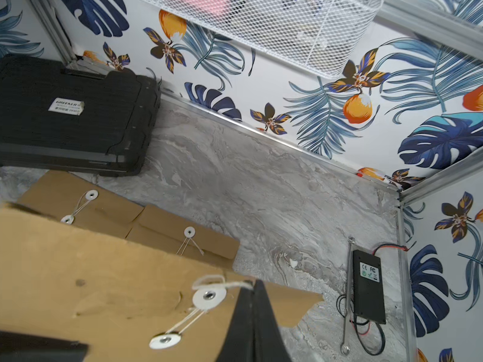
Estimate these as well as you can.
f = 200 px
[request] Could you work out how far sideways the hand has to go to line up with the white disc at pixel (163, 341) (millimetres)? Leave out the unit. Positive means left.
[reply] 80
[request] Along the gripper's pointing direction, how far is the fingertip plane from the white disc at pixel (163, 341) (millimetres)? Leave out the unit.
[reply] 36
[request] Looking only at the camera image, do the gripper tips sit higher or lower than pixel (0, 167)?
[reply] lower
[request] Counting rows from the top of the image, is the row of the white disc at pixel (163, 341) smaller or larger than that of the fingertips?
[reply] larger
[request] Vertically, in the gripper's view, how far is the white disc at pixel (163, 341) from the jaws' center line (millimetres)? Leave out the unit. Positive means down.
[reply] 112
